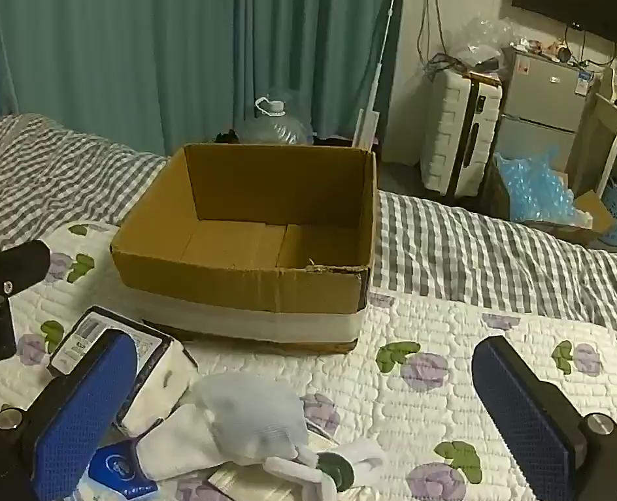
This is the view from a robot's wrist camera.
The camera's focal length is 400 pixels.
* **pixel 615,281 camera distance:** 0.5 metres.
* **pixel 245,59 camera distance:** 2.1 metres.
* **pixel 552,123 camera distance:** 1.5 metres.
* **pixel 427,285 camera distance:** 0.4 metres.
* **pixel 305,130 camera distance:** 1.7 metres.
* **pixel 223,307 camera distance:** 0.3 metres.
* **pixel 245,59 distance from pixel 536,122:** 1.6 metres.
